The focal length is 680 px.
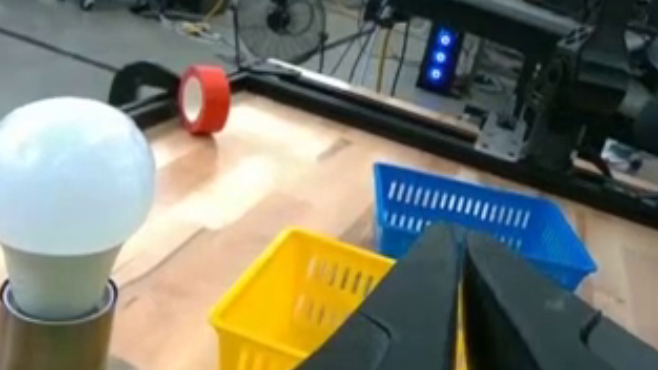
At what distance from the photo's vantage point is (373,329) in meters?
0.073

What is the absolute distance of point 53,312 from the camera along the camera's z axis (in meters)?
0.249

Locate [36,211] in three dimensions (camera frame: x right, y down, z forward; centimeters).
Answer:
(-8.9, 0.8, 21.9)

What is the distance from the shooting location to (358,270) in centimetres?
39.7

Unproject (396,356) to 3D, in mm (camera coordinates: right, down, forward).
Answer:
(7, 16, 66)

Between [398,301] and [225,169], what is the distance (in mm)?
512

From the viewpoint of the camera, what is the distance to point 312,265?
403 mm

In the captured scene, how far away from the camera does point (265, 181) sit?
1.899 feet

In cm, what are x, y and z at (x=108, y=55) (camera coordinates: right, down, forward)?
(-88.5, -52.9, 282.6)

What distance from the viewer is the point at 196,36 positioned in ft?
10.871

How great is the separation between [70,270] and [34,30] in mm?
2948

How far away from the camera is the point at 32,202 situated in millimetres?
218

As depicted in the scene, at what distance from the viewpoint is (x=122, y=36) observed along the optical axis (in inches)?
120.74

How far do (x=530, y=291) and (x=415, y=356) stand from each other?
0.070 ft

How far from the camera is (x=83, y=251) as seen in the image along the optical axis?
0.747 feet
